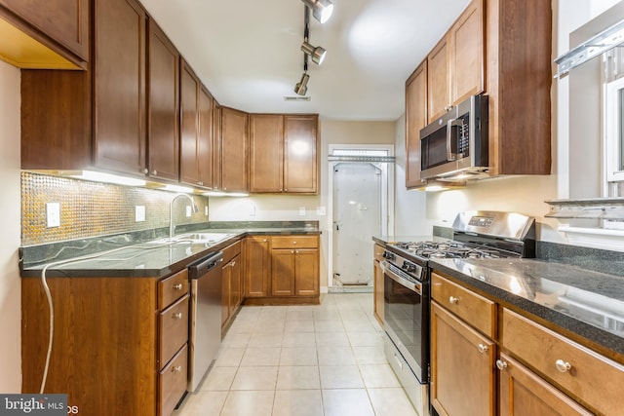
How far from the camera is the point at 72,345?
4.17 ft

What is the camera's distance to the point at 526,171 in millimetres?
1441

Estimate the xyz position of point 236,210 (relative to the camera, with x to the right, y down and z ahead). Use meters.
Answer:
(-1.03, 0.04, 3.79)

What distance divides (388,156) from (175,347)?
3.35 metres

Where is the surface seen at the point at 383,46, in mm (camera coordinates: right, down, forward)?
(527, -1190, 2035)

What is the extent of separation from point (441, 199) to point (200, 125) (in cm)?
242

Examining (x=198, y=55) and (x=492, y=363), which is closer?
(x=492, y=363)

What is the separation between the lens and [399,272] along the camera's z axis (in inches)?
73.1

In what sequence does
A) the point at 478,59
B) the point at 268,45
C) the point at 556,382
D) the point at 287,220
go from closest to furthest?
the point at 556,382 < the point at 478,59 < the point at 268,45 < the point at 287,220

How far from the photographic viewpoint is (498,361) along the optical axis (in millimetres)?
1003

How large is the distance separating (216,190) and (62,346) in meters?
1.99

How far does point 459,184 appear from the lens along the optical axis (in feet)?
7.41

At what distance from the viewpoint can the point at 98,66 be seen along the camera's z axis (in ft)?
4.21

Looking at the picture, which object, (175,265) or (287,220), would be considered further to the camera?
(287,220)

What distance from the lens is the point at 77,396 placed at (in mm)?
1278

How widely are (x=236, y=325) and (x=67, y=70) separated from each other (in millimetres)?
2415

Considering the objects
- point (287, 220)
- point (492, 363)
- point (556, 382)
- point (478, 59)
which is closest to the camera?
point (556, 382)

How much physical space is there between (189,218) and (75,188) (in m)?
1.61

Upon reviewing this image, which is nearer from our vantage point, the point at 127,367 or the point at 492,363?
the point at 492,363

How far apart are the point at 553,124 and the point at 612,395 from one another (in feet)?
4.24

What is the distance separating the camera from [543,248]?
144cm

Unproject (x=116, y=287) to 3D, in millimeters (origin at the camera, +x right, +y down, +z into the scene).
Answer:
(-910, 372, 1289)

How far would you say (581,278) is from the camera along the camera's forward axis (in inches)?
42.6
